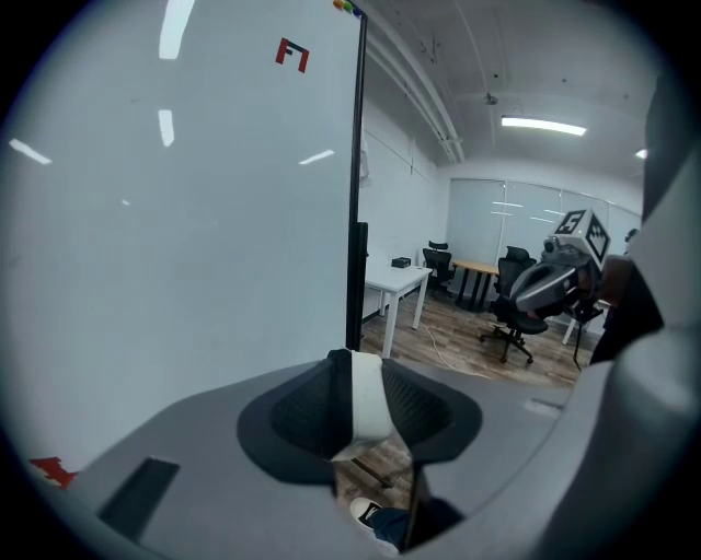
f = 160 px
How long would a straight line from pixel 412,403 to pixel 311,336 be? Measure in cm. 22.3
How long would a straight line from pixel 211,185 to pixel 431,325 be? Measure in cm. 245.0
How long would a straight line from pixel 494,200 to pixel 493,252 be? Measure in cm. 103.0
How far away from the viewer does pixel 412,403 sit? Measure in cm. 6.6
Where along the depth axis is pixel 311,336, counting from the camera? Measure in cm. 26.4
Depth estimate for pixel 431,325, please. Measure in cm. 212.2
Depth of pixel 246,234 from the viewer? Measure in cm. 15.7
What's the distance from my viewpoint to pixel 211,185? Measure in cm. 11.7
